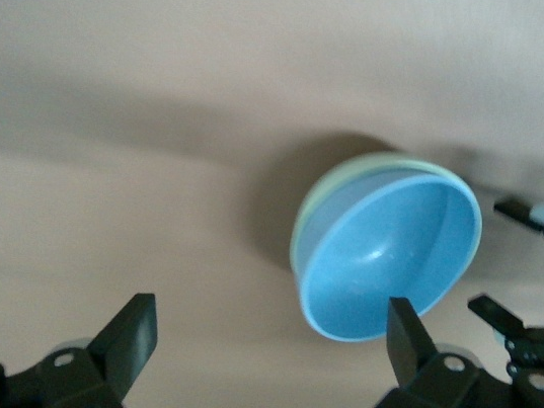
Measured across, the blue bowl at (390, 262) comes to 0.132 m.
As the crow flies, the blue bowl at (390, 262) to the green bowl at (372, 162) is 0.105 m.
